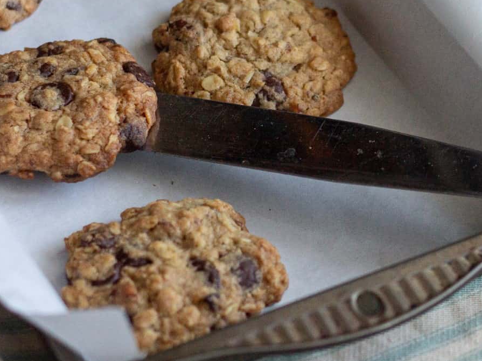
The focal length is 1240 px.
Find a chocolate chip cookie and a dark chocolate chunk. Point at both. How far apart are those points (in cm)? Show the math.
Chocolate chip cookie: at (174, 269), depth ≈ 41.1 cm
Dark chocolate chunk: at (51, 96), depth ≈ 45.1 cm
Gap in the image plane ≈ 7.5 cm
Depth gap = 45.1 - 41.1 = 4.0 cm
Total distance = √(gap in the image plane² + depth gap²) = √(7.5² + 4.0²) = 8.5 cm
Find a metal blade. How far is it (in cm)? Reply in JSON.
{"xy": [353, 155], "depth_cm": 43.8}
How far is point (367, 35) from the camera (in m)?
0.517
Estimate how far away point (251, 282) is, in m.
0.415
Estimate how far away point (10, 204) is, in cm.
44.7
